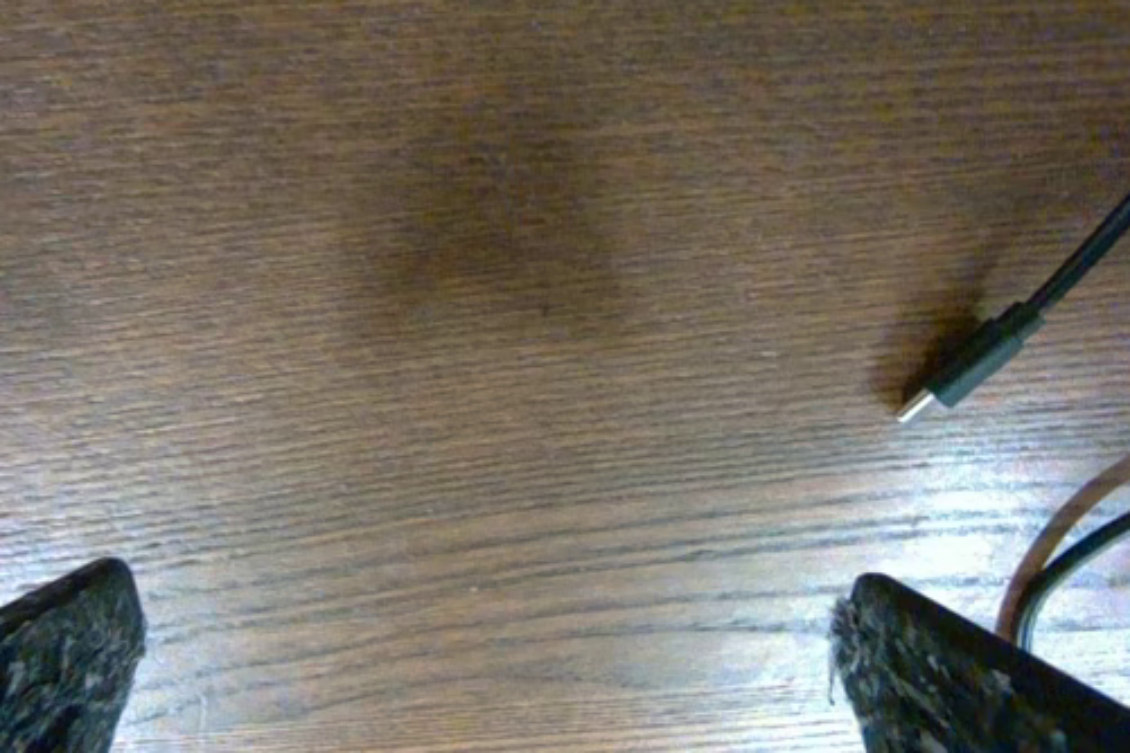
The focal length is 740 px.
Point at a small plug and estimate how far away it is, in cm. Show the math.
Location: (998, 339)
Opposite edges: (920, 413), (1030, 310)
Span in pixels = √((1030 − 920)² + (413 − 310)²) = 151 px
Actual span ≈ 2.6 cm
Depth = focal length × actual span / span in pixels = 740 × 2.6 / 151 = 12.7 cm
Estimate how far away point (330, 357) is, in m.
0.13
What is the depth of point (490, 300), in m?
0.13
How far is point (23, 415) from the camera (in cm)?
12.9
